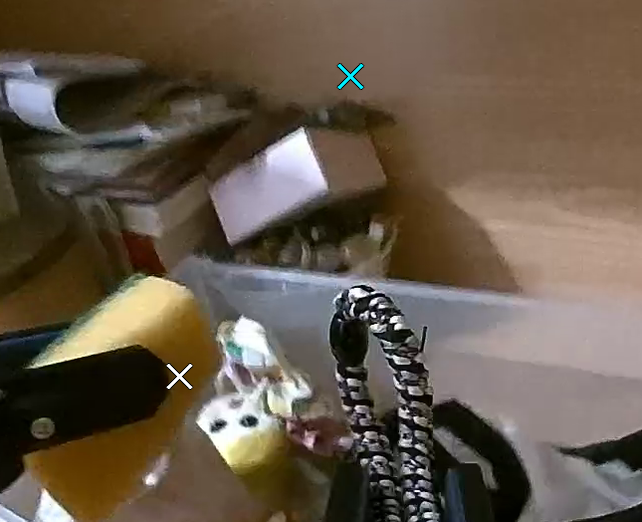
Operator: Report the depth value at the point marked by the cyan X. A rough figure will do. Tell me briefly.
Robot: About 339 mm.
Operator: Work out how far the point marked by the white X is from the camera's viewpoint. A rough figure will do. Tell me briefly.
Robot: Around 158 mm.
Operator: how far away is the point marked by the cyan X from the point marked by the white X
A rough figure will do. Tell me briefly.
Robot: ~231 mm
